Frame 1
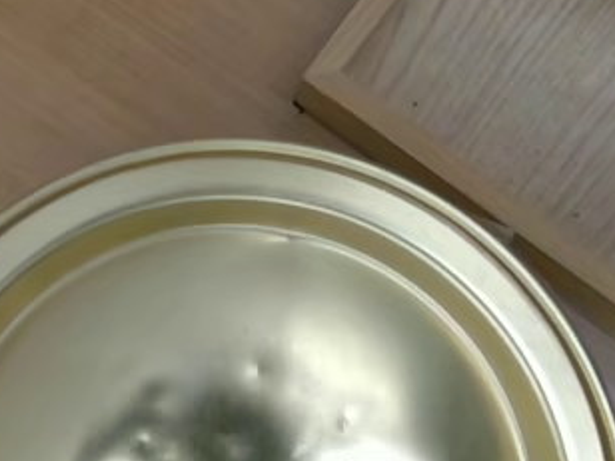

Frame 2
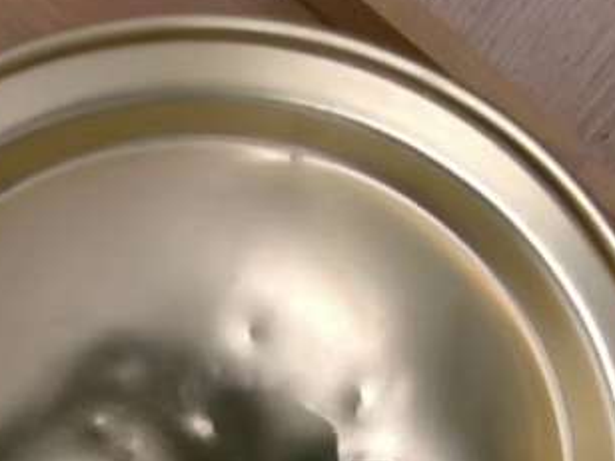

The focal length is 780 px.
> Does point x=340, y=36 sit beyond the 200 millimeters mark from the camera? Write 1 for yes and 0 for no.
0
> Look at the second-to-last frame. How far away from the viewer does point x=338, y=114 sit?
Maybe 231 millimeters.
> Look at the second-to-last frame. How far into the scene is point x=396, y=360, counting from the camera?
170 millimeters from the camera.
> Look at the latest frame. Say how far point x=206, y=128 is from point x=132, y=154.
The distance is about 13 millimeters.
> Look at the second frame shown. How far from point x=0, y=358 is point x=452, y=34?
I get 123 millimeters.
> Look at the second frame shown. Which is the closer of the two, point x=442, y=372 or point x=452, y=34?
Point x=442, y=372 is closer.
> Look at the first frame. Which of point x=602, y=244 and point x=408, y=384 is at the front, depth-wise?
It's point x=408, y=384.
